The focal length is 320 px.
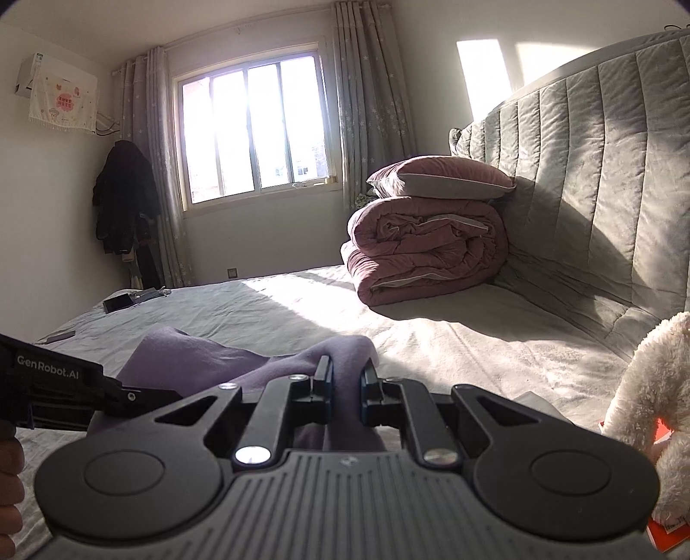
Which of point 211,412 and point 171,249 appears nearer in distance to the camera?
point 211,412

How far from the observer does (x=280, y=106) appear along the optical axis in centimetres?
250.3

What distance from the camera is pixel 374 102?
225.9cm

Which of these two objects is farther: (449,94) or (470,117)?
(449,94)

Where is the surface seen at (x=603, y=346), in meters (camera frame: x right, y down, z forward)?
(0.481, 0.114, 0.452)

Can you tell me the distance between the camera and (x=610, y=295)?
1.660 ft

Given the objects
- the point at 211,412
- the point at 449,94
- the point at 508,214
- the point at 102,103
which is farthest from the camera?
the point at 102,103

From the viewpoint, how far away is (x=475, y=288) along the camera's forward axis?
0.950 metres

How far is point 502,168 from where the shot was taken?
3.338 feet

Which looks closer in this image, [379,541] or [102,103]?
[379,541]

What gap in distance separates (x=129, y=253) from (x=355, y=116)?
218.6 centimetres

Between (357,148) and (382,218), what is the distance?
5.253 ft

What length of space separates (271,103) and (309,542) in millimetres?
3053

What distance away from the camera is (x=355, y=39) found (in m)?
2.097

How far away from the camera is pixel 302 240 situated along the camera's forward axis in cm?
262.7

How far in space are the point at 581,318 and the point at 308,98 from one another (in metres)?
2.748

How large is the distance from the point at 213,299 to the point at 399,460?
1.378 metres

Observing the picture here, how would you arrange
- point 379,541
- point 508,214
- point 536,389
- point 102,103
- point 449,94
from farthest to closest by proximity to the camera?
point 102,103 > point 449,94 > point 508,214 > point 536,389 > point 379,541

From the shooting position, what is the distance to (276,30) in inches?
85.14

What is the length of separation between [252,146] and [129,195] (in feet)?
3.806

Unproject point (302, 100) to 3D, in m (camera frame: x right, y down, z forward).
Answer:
(-0.406, -1.658, 2.503)

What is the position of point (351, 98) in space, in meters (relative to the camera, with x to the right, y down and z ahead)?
(0.028, -1.481, 2.228)

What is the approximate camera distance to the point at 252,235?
8.557 feet
